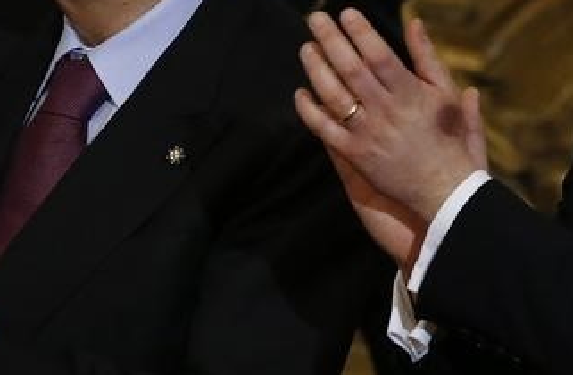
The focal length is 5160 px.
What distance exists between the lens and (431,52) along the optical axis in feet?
14.7

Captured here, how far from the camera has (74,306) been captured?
481cm

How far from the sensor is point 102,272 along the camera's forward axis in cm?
482

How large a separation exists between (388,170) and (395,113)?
5 cm

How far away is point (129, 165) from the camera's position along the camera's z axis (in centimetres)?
490

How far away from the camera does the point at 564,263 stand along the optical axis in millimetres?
4319

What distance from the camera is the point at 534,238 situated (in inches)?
171

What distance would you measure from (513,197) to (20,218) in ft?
2.34

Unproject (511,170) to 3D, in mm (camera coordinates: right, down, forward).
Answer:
(330, -25, 7579)

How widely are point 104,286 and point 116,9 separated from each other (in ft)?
1.09

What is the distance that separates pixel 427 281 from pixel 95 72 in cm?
71

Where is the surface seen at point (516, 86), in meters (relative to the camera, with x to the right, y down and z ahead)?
(0.35, -0.15, 7.75)

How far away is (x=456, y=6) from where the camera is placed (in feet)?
25.6

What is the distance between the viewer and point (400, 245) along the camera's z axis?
454cm

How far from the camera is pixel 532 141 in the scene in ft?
24.9

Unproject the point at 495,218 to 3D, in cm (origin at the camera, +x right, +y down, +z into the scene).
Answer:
(18, 3, 437)

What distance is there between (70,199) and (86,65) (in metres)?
0.23
